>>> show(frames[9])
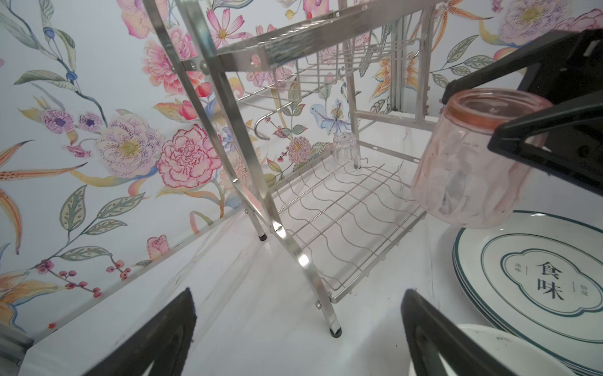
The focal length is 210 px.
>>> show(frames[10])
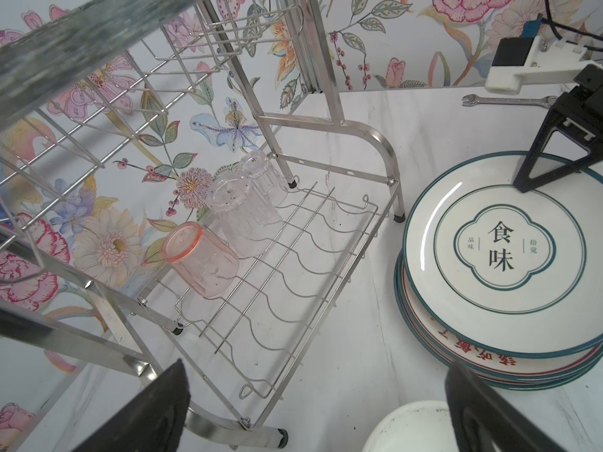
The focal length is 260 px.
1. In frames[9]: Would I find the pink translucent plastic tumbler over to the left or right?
right
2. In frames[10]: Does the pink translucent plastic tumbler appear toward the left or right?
left
